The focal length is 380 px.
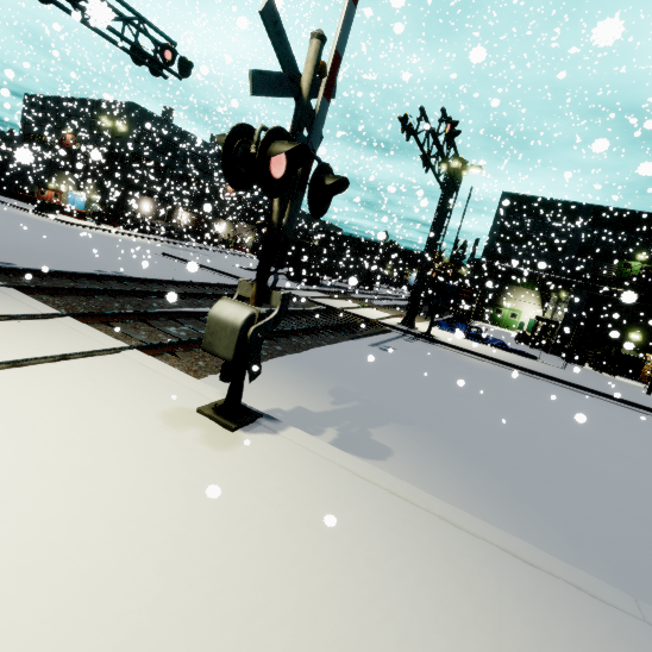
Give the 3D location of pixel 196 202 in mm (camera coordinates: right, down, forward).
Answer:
(-20472, -19480, 58827)

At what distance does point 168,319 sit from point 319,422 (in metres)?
5.90

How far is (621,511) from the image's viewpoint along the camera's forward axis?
6.68 m

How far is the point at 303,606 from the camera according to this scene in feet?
9.50

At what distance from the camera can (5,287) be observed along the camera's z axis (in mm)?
8519

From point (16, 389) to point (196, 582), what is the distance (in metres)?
3.59

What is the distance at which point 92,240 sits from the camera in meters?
25.0

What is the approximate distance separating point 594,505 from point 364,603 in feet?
18.1

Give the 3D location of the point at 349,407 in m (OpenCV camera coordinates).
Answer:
(0.46, 1.67, 7.90)

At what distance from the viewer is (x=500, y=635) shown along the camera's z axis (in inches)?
124

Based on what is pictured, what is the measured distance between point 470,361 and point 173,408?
15097 mm

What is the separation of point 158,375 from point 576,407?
45.9ft

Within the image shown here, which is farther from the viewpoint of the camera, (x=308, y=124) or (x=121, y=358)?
(x=121, y=358)

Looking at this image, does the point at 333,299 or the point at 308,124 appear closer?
the point at 308,124

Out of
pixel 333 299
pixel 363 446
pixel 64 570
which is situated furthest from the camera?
pixel 333 299

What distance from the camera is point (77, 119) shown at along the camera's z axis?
4992 centimetres

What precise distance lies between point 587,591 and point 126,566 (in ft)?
14.2

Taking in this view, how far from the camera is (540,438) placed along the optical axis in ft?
30.7

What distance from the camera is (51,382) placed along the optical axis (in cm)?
502

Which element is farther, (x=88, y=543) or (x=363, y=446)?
(x=363, y=446)

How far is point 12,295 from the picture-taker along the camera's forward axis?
8.10 meters

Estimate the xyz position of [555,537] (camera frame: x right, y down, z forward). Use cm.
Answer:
(304, 282, 530)

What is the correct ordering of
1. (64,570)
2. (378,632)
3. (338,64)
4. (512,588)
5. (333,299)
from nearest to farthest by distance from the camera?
(64,570), (378,632), (512,588), (338,64), (333,299)
